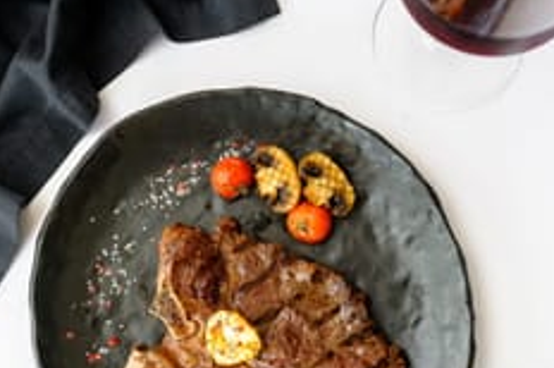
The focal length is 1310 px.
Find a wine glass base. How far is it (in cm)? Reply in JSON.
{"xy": [433, 65], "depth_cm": 76.4}
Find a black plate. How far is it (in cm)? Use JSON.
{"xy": [122, 285], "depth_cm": 75.3}
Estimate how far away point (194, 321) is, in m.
0.72
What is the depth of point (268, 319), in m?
0.73
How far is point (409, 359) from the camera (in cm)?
74.3
